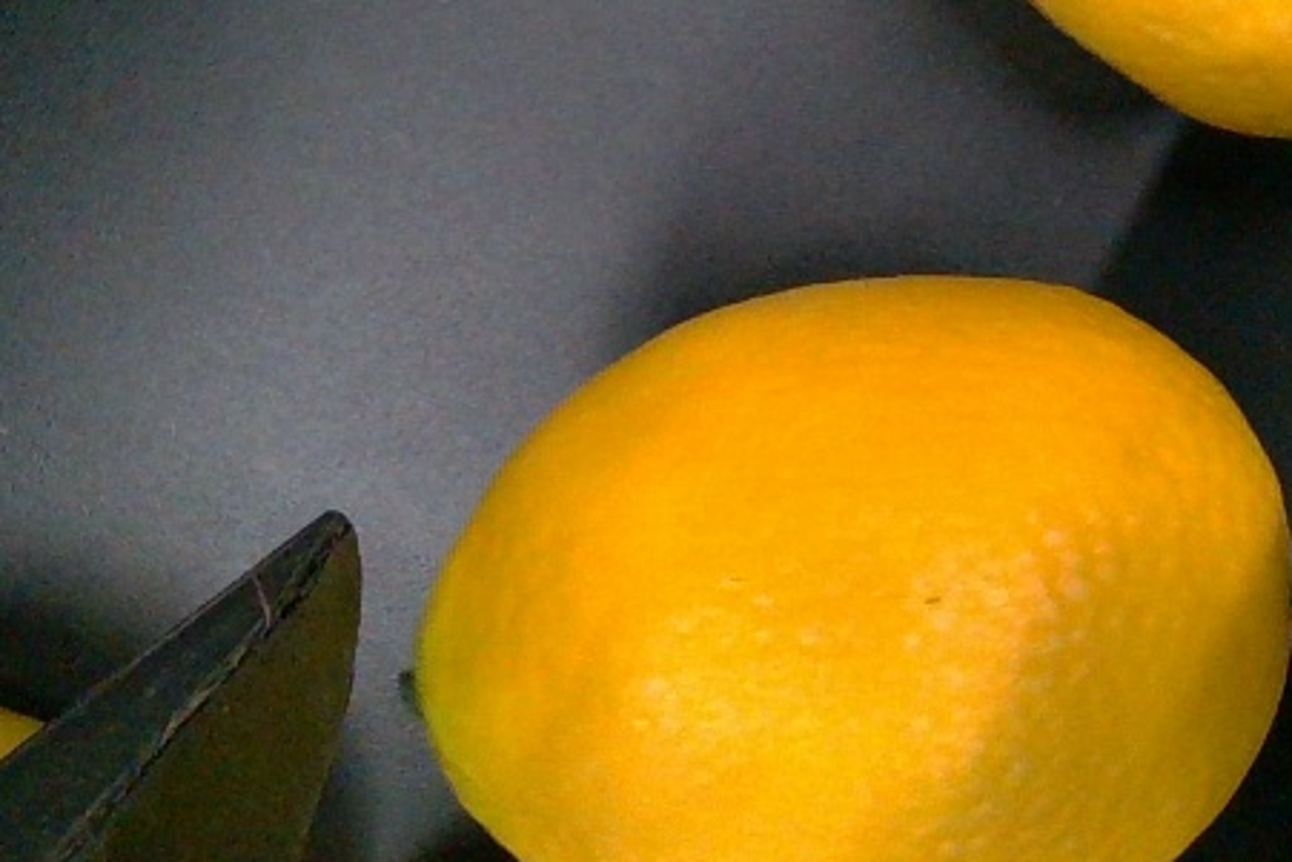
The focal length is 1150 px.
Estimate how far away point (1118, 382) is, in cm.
9.8
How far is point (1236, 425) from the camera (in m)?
0.104
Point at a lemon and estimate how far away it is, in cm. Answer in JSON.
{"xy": [866, 614], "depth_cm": 8.7}
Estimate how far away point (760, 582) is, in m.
0.088
